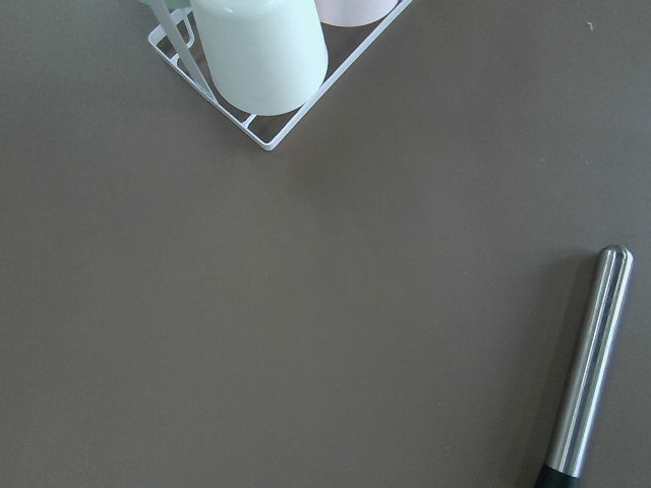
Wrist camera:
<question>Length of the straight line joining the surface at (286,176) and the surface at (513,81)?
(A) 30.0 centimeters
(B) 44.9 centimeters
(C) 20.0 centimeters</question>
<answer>C</answer>
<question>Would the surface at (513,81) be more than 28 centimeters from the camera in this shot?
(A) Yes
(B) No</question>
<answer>A</answer>
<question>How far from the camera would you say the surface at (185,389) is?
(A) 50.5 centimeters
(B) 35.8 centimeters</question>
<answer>B</answer>
